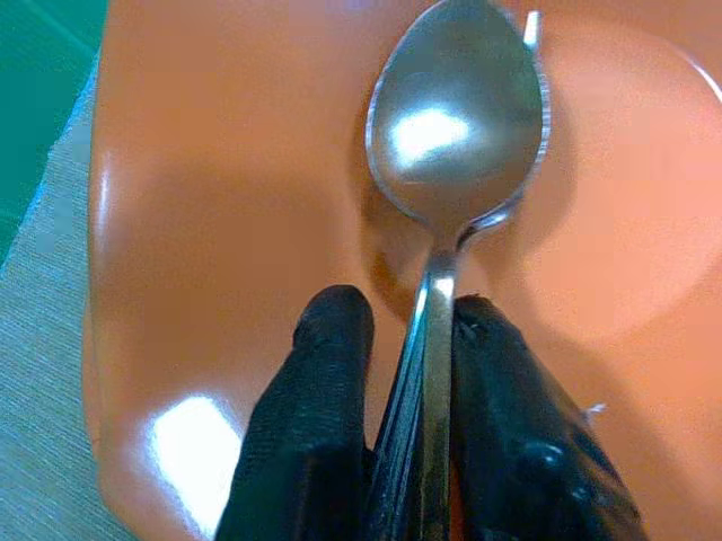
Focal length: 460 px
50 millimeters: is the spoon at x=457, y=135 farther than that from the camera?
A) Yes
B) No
A) Yes

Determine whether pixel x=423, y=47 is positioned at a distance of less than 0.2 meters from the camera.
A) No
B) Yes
B) Yes

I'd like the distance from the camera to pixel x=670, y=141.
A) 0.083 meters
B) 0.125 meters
B) 0.125 meters

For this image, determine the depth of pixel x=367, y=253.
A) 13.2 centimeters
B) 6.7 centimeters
A) 13.2 centimeters

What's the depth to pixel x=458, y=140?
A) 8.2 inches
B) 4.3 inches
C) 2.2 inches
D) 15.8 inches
B) 4.3 inches

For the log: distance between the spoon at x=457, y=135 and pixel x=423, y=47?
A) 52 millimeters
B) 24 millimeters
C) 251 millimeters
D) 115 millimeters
B) 24 millimeters

